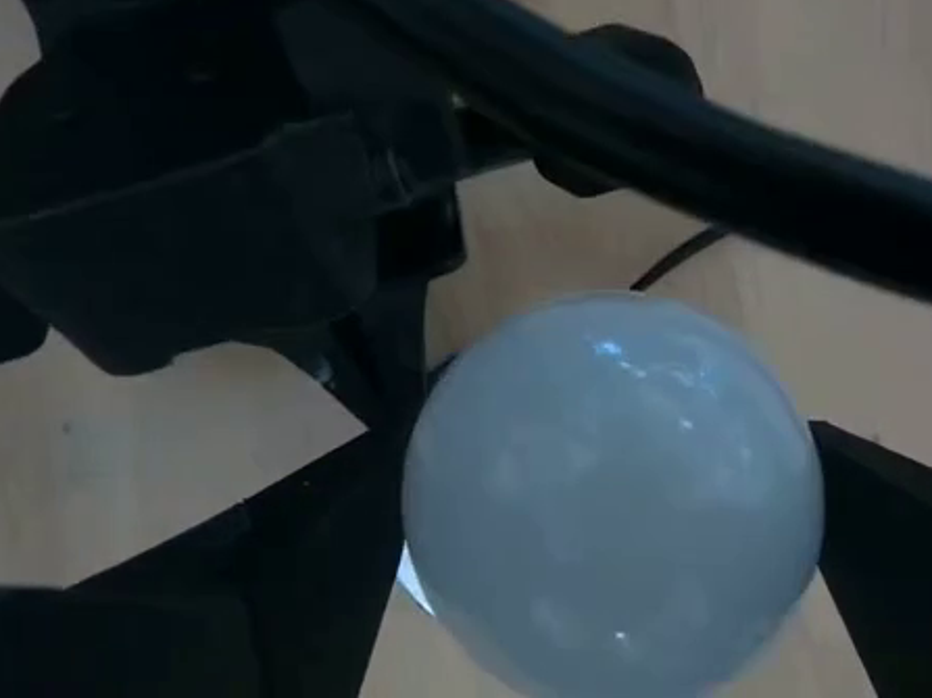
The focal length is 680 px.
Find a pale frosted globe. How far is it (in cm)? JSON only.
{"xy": [616, 471], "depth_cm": 8.7}
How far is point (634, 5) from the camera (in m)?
0.250
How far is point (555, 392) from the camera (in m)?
0.090
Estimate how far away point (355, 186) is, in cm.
9.7
